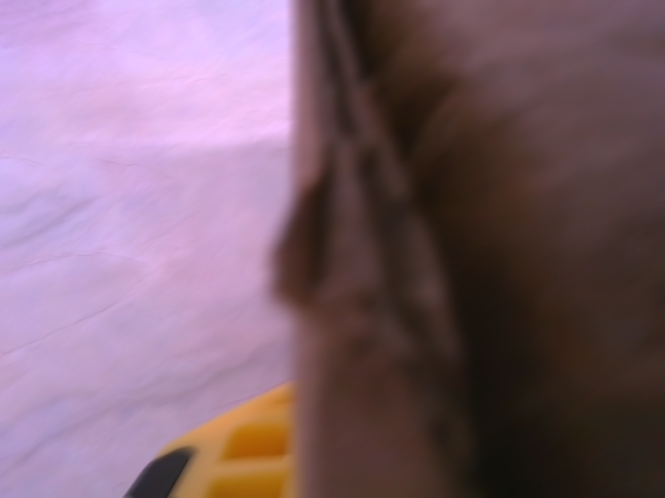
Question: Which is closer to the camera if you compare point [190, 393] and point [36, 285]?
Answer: point [190, 393]

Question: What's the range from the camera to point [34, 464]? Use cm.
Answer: about 15.2 cm

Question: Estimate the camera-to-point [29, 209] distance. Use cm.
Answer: about 21.6 cm

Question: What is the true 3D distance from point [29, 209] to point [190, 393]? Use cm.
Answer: about 14.1 cm

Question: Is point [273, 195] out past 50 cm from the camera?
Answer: no

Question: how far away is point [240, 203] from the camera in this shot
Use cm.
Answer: about 21.7 cm

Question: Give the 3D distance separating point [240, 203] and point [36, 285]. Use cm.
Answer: about 10.4 cm

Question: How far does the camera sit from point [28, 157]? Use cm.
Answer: about 23.6 cm

